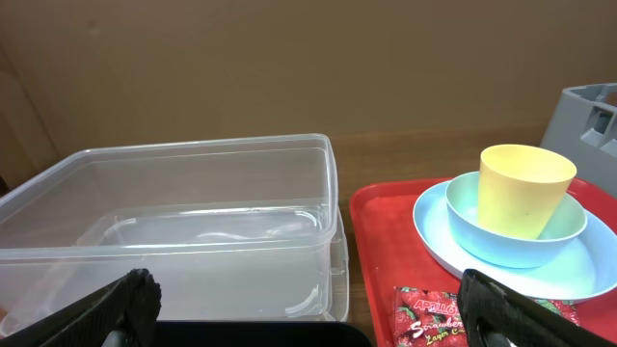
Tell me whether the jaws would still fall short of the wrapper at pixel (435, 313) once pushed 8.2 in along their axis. nope
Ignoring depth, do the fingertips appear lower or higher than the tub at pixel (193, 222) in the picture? The fingertips are lower in the picture.
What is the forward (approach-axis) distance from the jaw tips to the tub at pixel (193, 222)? That'd be 10.2 in.
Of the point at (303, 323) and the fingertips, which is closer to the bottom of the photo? The point at (303, 323) is nearer the bottom of the photo than the fingertips.
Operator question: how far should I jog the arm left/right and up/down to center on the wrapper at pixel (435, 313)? Just 4.2 in right and 5.8 in down.
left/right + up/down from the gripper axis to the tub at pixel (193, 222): Go 5.8 in left and 6.2 in down.
